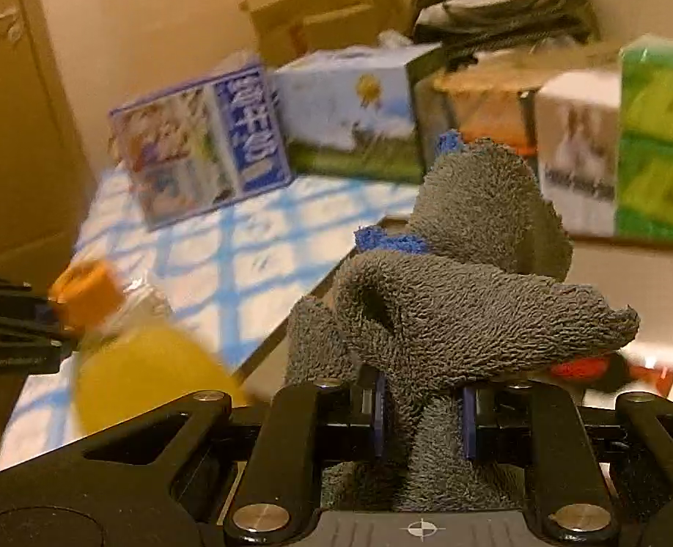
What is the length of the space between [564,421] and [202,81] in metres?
0.883

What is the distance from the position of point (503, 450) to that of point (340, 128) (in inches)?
32.78

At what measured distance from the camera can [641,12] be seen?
107.9 cm

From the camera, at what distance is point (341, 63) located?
2.755ft

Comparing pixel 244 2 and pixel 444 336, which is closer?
pixel 444 336

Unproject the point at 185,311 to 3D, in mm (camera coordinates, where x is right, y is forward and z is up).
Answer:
(-198, 697, -51)

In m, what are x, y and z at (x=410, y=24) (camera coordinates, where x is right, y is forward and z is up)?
(0.199, 1.451, 0.714)

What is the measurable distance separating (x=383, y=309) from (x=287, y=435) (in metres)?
0.057

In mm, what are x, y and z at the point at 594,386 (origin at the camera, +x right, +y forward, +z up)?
(211, 415, -99)

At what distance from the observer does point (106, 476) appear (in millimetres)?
72

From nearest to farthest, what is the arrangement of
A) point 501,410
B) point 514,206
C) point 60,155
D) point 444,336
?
point 501,410
point 444,336
point 514,206
point 60,155

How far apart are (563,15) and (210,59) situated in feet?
3.364

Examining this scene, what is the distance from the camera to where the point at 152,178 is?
2.955 feet

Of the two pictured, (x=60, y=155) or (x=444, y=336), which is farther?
(x=60, y=155)

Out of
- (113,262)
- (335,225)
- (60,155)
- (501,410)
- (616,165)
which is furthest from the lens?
(60,155)

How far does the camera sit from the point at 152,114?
0.854 meters

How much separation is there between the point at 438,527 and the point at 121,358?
210mm

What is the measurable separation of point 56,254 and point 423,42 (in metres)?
1.442

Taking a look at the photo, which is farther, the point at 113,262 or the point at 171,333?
the point at 113,262

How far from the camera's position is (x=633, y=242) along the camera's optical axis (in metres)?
0.406

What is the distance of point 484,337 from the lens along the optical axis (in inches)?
4.88

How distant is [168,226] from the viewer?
94.1cm

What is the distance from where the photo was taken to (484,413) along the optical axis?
0.338 ft
